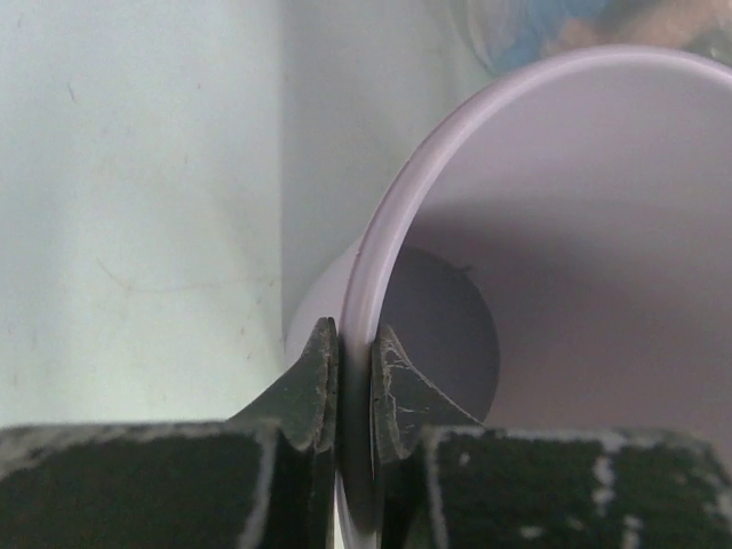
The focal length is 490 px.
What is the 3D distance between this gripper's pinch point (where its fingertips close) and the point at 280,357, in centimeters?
27.4

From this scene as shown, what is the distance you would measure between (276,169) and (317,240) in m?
0.071

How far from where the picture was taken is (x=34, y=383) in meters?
0.373

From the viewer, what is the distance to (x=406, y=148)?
452 mm

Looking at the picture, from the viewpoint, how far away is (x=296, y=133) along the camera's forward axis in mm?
434

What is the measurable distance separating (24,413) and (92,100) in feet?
0.837

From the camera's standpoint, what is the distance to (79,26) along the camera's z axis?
412 millimetres

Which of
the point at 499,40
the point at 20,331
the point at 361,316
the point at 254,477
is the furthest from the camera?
the point at 499,40

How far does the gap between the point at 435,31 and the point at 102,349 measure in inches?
16.13

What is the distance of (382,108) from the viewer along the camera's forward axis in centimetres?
45.1

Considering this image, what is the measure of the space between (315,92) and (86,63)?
192mm

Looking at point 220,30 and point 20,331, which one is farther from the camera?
point 220,30

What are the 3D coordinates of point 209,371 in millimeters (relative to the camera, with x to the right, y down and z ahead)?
(-127, 78, 398)

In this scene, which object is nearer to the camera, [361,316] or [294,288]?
[361,316]

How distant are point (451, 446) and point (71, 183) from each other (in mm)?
446

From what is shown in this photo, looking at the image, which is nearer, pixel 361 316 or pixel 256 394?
pixel 361 316

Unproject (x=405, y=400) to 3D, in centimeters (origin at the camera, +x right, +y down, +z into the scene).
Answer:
(0.7, 2.3, 8.7)

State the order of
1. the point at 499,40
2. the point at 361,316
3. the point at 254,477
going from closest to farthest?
the point at 254,477 < the point at 361,316 < the point at 499,40

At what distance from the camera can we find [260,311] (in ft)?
1.347

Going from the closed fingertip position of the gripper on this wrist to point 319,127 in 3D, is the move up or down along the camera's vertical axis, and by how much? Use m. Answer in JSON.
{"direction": "up", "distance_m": 0.149}

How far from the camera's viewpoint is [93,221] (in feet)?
1.296

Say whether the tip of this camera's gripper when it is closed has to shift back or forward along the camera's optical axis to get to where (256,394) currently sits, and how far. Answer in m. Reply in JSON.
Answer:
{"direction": "forward", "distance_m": 0.253}

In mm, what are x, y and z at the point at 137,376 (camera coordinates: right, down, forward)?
(-181, 81, 387)

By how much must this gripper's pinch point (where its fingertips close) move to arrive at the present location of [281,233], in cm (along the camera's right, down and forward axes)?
(-7.1, -5.3, 27.2)

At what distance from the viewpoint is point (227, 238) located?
1.354 ft

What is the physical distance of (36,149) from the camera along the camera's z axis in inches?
15.52

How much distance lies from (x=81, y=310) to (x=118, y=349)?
4.2cm
